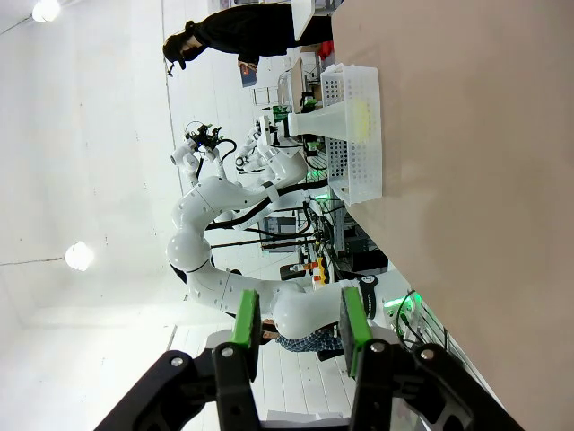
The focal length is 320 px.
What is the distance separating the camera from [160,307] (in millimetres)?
4079

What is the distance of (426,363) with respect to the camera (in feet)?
0.30

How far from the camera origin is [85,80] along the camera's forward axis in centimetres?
372.9

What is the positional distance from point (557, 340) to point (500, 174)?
18.1 centimetres

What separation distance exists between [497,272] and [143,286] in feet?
16.47

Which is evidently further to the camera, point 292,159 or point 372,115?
point 292,159

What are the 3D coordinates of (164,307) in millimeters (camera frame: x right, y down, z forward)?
(-1678, 1181, 4074)

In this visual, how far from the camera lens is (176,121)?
4182mm

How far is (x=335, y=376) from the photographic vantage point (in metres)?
2.71

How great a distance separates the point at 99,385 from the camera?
269.4 cm

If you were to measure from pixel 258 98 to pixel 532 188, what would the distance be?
4227 mm

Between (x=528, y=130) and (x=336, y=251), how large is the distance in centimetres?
186.8

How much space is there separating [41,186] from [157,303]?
2624 millimetres

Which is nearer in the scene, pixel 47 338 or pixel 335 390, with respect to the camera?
pixel 335 390

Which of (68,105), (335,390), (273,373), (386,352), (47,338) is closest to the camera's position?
(386,352)

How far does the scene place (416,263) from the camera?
0.53m

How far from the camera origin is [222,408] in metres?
0.08

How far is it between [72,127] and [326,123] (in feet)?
15.36

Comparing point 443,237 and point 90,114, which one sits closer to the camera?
point 443,237

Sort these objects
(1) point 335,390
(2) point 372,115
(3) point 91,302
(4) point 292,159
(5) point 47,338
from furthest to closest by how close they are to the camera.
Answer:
(3) point 91,302, (5) point 47,338, (1) point 335,390, (4) point 292,159, (2) point 372,115

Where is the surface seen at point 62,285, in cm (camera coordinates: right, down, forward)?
(-385.7, 112.1, 451.6)

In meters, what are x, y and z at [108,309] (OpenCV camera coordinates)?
(-2.556, 1.268, 4.019)

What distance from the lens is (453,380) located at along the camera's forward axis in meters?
0.08
